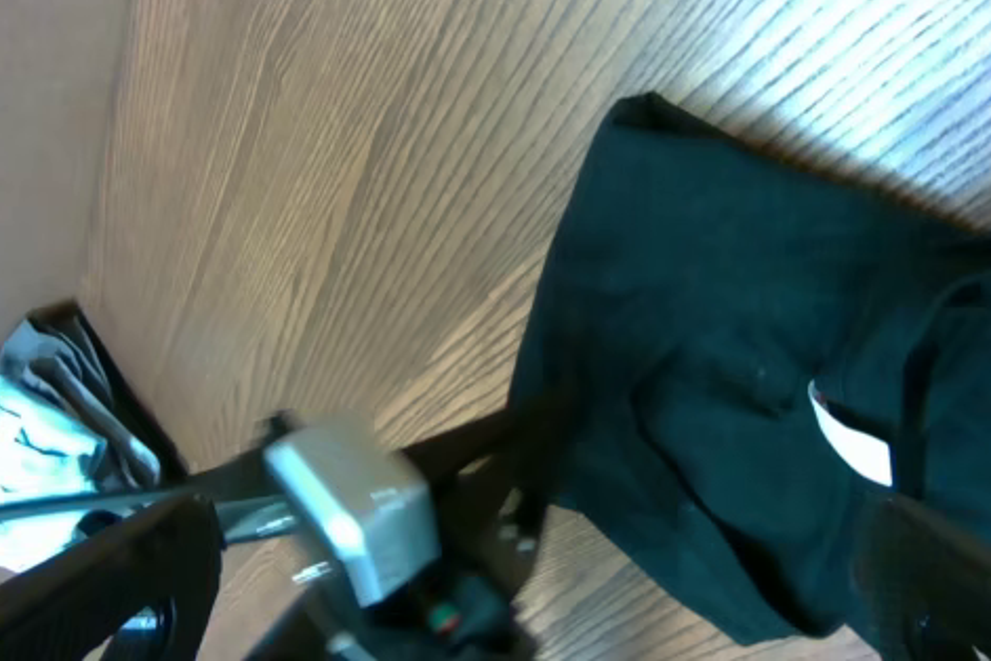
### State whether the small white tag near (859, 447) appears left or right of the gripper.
Right.

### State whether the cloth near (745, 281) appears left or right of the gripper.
Right.

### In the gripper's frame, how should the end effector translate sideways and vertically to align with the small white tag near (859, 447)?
Right 107 millimetres, down 74 millimetres.

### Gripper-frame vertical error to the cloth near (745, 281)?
Down 34 millimetres.

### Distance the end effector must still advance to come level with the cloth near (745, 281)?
Around 159 millimetres.

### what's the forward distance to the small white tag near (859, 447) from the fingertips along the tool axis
Around 112 millimetres.

